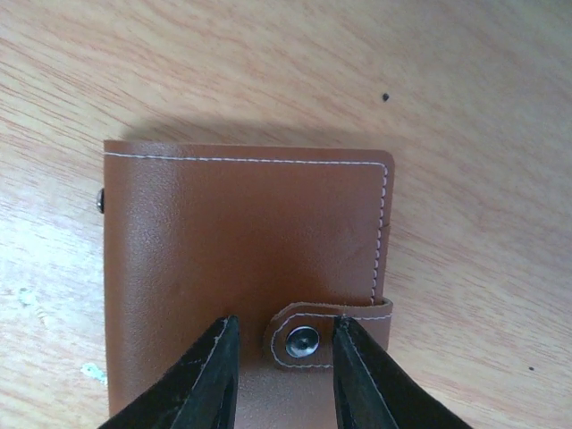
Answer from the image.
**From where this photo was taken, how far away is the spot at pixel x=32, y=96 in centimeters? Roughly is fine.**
9 cm

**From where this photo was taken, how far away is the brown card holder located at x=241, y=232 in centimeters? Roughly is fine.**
9 cm

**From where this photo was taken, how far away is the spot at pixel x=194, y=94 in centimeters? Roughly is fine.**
10 cm

